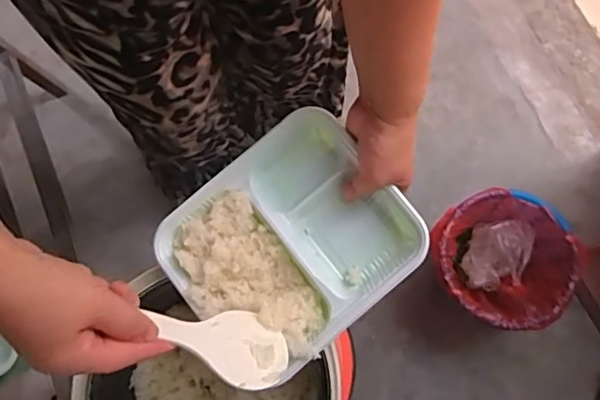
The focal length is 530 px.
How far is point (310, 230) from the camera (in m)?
0.482
